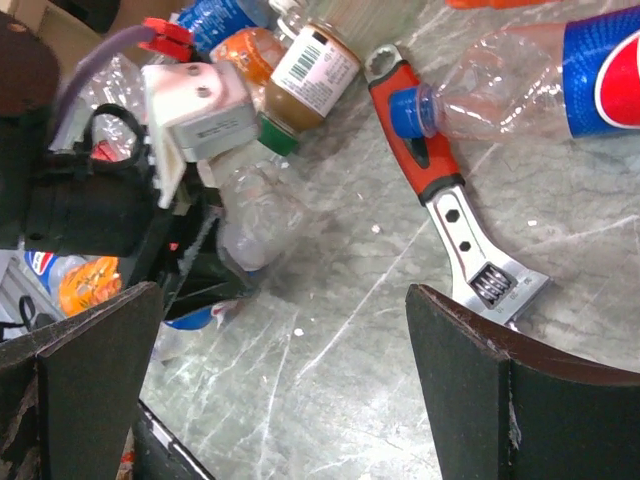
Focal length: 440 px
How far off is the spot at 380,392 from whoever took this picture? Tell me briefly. 27.3 centimetres.
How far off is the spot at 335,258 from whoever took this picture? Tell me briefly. 31.8 centimetres.
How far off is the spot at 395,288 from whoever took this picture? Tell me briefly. 28.5 centimetres.
